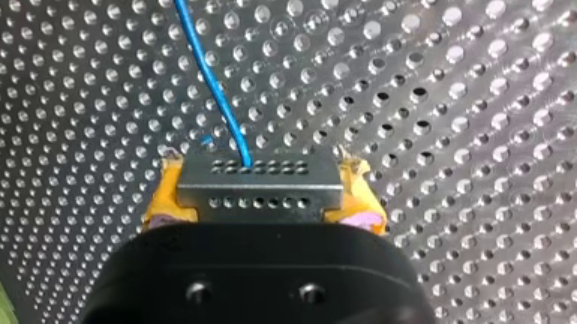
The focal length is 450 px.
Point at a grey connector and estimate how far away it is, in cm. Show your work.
Location: (255, 192)
Edges: (179, 189), (342, 187)
Size in the image = √((342 - 179)² + (189 - 187)²) = 163 px
True size ≈ 4.2 cm
Distance from the camera = focal length · true size / size in the image = 450 · 4.2 / 163 = 11.6 cm
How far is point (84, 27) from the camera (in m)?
0.308
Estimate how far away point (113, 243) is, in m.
0.401
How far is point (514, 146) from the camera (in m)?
0.249
